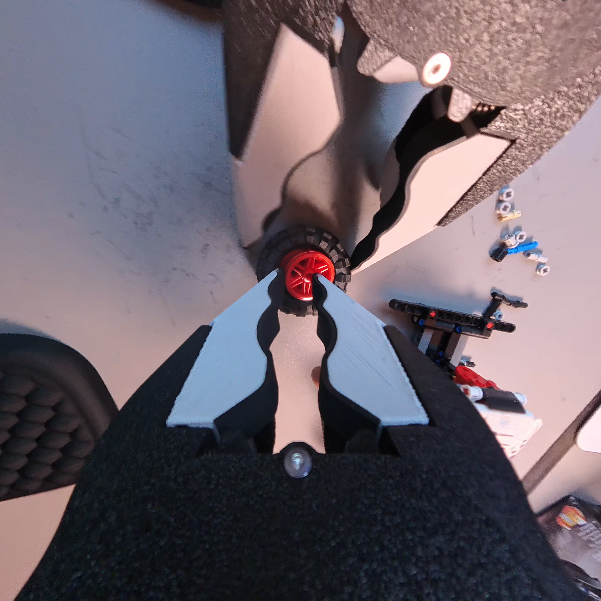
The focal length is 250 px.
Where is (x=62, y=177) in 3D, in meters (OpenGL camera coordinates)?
(-0.129, 0.066, -0.136)

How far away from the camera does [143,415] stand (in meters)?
0.06

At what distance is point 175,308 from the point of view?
170mm

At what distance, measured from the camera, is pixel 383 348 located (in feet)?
0.28

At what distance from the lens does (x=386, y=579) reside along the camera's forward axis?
38 mm

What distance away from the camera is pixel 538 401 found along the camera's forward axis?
0.25 m

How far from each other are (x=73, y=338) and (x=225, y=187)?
0.470 ft

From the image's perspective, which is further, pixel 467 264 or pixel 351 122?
pixel 467 264

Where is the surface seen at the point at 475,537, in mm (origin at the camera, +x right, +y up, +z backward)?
(29, -40, -42)

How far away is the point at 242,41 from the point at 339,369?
9.3 centimetres

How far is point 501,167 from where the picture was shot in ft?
0.30

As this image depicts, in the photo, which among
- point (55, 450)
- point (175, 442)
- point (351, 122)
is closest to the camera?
point (175, 442)

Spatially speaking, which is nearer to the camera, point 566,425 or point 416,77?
point 416,77

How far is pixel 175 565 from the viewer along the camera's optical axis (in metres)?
0.04

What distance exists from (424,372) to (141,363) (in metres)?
0.19

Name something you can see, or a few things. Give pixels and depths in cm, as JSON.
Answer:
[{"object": "box", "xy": [571, 532], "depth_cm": 29.5}, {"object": "tyre", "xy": [337, 258], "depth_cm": 15.1}]

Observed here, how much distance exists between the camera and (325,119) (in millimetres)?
80

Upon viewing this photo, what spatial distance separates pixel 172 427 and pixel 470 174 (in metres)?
0.13
